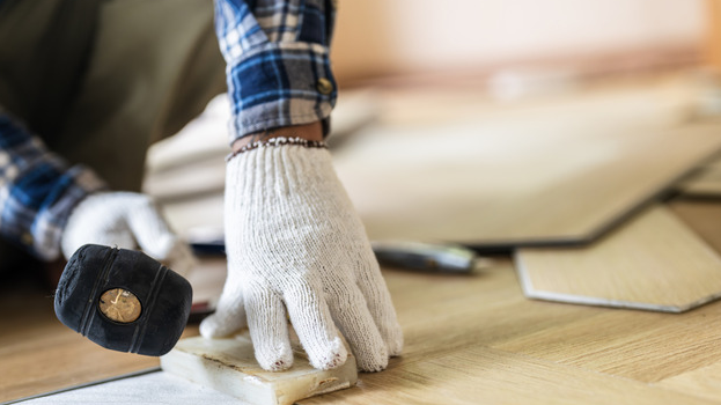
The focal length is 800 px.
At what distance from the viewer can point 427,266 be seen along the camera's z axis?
1.25m

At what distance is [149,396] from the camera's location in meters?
0.82

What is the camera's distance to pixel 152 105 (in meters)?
1.36

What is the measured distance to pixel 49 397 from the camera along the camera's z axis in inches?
33.2

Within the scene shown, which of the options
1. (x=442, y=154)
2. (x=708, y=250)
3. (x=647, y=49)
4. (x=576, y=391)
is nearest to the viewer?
(x=576, y=391)

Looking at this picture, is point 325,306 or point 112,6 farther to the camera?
point 112,6

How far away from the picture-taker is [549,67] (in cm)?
487

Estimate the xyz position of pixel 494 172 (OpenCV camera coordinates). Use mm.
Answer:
(341, -75, 2055)

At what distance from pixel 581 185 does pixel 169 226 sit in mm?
936

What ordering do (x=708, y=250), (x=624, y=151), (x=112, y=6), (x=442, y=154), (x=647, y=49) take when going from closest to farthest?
(x=708, y=250), (x=112, y=6), (x=624, y=151), (x=442, y=154), (x=647, y=49)

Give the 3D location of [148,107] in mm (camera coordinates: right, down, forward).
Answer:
(-363, -164, 1358)

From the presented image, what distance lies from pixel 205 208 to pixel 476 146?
1012mm

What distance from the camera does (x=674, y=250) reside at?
1186 millimetres

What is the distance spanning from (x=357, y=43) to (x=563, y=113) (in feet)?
7.63

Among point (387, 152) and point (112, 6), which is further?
point (387, 152)

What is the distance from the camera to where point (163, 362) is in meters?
0.89

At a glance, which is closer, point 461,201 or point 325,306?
point 325,306

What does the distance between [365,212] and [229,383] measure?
973 millimetres

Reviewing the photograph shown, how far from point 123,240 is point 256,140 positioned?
12.1 inches

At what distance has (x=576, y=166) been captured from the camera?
196 centimetres

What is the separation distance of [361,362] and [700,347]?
337 millimetres

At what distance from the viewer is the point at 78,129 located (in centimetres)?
143

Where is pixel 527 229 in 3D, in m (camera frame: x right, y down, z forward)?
(0.28, 0.05, 1.37)
